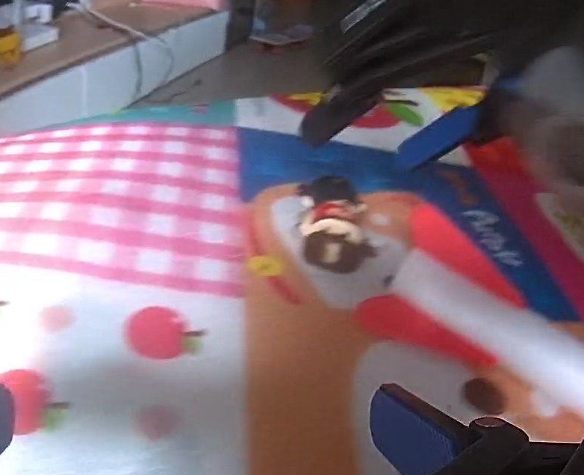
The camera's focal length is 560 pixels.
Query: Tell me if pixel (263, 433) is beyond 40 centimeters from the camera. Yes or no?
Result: No
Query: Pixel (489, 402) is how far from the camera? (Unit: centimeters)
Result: Approximately 22.7 centimeters
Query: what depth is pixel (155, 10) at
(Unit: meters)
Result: Approximately 1.971 meters
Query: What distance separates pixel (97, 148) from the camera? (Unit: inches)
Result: Approximately 13.8 inches
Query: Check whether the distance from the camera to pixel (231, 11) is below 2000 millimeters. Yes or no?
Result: No
